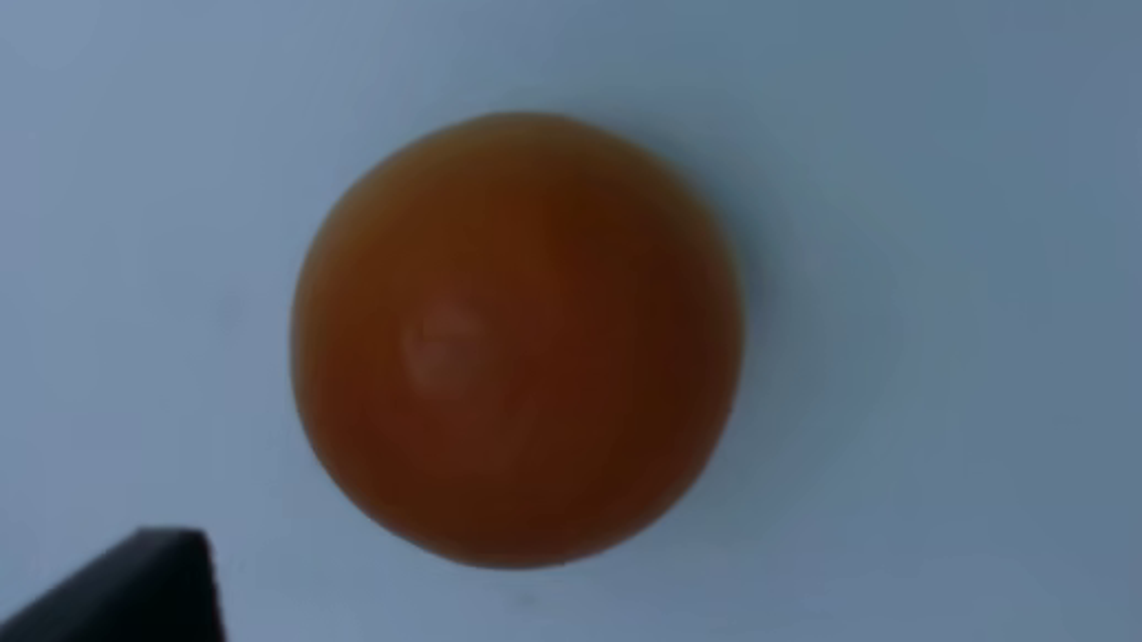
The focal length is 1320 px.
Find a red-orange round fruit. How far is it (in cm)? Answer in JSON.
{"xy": [521, 323], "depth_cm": 17.4}
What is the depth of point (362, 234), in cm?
18.2
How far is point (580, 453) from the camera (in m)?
0.178
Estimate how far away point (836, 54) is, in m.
0.228
